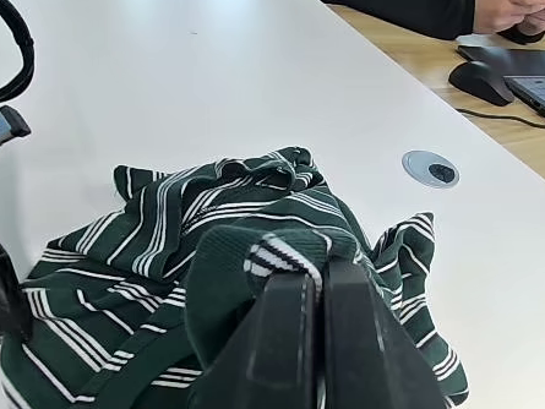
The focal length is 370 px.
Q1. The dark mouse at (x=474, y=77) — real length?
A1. 9.6 cm

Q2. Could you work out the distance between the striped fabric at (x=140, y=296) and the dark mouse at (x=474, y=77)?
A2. 58.2 cm

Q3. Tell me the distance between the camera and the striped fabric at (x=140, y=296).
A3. 20.8 cm

